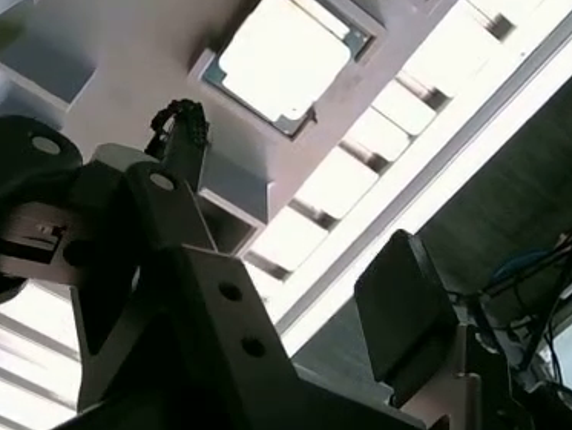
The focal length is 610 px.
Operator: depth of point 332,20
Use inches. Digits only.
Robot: 9.6
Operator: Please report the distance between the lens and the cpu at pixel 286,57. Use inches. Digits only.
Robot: 9.7
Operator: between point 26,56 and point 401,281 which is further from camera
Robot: point 26,56
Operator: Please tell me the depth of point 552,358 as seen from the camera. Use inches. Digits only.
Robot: 50.9
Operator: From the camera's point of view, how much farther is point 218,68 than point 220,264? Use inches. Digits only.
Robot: 6.2
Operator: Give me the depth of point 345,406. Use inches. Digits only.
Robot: 3.5
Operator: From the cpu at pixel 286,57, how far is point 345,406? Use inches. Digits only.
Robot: 7.2
